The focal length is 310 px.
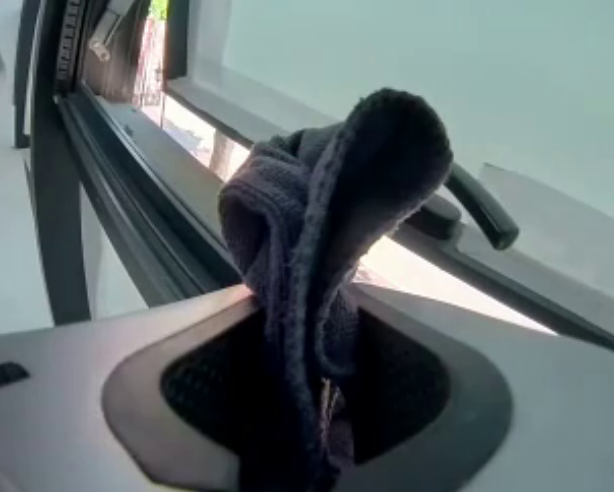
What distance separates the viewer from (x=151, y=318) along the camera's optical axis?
8.1 cm

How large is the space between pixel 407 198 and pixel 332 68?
240 mm

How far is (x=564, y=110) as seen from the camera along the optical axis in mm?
159

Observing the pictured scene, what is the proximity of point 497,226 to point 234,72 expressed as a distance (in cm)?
36.2

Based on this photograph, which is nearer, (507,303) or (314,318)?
(314,318)

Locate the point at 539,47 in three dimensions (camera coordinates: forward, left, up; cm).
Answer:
(14.8, -16.5, 12.4)

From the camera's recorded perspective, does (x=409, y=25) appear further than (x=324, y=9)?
No

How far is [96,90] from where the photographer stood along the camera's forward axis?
1.195 ft

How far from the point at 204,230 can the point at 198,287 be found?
3.2 centimetres

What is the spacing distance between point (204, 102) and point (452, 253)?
1.170 feet

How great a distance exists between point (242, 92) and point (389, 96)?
34.2 cm

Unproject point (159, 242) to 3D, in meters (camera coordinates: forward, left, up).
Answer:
(0.179, 0.087, -0.002)

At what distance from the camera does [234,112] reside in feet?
1.188

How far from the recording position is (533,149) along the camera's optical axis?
18.6 centimetres

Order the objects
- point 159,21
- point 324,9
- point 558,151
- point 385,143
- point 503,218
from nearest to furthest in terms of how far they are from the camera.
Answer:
point 385,143, point 503,218, point 558,151, point 324,9, point 159,21

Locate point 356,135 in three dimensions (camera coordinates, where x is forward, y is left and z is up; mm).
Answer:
(76, -13, 29)

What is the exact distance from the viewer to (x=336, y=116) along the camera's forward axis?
283 millimetres

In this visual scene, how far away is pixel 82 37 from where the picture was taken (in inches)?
11.22

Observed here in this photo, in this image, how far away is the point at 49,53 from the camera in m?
0.289

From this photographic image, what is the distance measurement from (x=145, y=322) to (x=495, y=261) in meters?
0.239

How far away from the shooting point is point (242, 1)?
0.970ft

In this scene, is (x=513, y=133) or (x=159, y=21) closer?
(x=513, y=133)

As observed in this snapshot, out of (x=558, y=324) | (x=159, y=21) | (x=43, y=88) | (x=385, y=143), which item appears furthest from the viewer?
(x=159, y=21)
